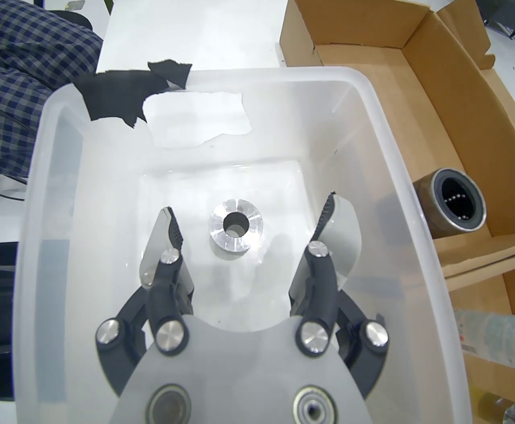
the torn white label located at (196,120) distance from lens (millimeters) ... 138
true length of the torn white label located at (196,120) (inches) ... 2.7
